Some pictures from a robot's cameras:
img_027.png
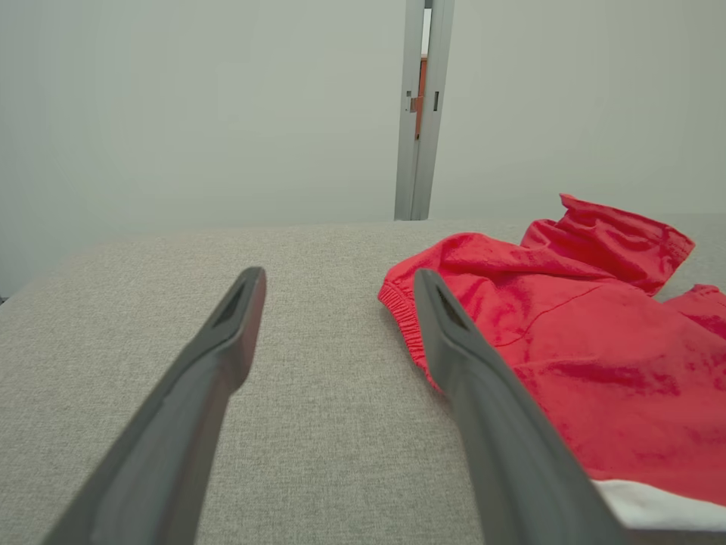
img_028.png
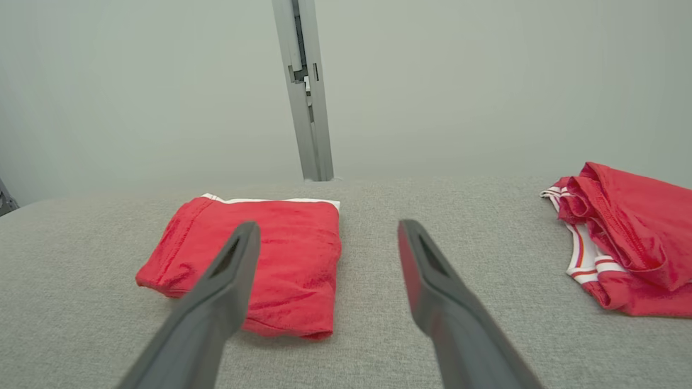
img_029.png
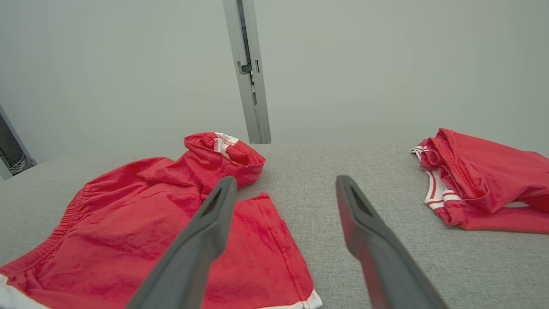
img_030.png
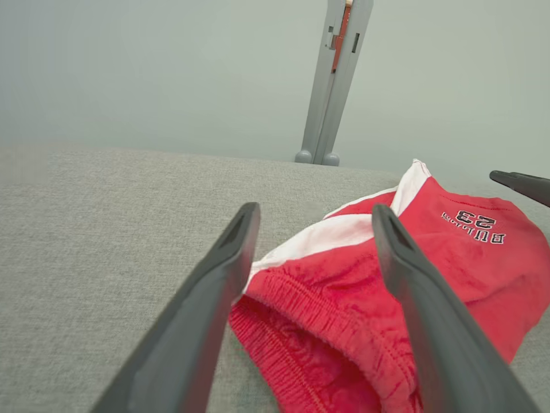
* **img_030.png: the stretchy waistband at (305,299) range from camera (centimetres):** 14.8
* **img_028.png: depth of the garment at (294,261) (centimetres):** 27.7
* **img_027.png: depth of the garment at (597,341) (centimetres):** 24.2
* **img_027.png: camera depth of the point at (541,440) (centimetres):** 6.5
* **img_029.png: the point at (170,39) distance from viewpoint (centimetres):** 75.2
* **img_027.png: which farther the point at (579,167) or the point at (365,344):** point at (579,167)
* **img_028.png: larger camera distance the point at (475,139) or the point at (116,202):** point at (475,139)
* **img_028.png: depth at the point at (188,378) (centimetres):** 6.1
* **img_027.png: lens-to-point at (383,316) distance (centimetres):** 31.3
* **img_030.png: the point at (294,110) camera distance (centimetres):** 60.1
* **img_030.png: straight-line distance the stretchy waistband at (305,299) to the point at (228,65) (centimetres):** 51.8
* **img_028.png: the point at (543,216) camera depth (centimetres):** 38.6
